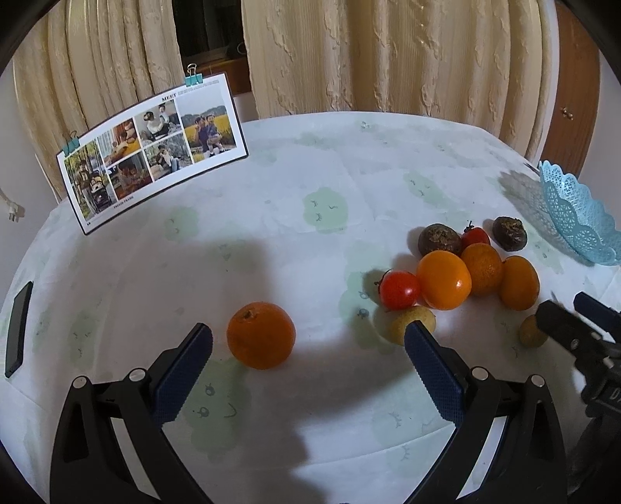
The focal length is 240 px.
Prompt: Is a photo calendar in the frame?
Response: yes

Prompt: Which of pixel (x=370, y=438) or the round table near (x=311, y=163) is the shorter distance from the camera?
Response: pixel (x=370, y=438)

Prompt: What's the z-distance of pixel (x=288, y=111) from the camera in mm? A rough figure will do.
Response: 589 millimeters

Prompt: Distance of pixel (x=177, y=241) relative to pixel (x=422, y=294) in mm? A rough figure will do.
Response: 223 millimeters

